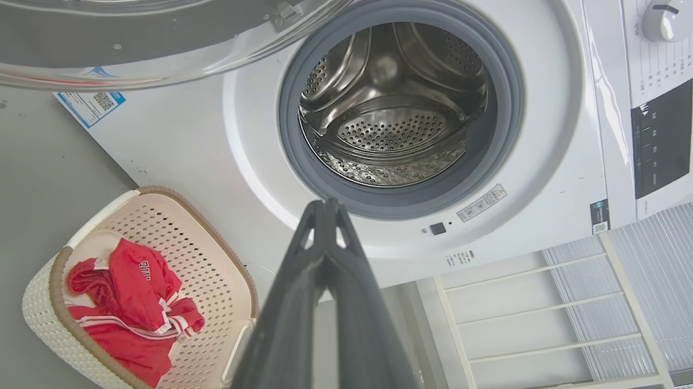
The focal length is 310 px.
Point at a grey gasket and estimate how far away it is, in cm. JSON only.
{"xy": [401, 200], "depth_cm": 54.1}
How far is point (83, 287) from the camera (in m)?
0.43
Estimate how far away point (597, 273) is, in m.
1.45
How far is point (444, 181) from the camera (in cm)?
51.4
